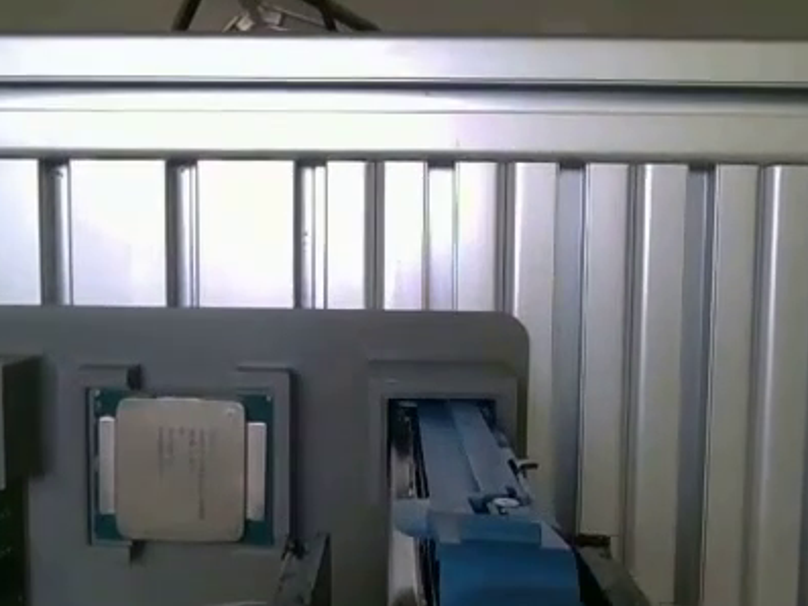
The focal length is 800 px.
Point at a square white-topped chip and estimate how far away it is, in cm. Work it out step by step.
Position in the image: (178, 446)
Opposite edges: (180, 399), (180, 539)
Span in the image = 539 − 399 = 140 px
True span ≈ 4.1 cm
Depth = focal length × true span / span in the image = 800 × 4.1 / 140 = 23.4 cm
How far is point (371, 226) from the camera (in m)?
0.244
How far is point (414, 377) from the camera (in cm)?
22.3
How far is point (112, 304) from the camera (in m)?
0.245
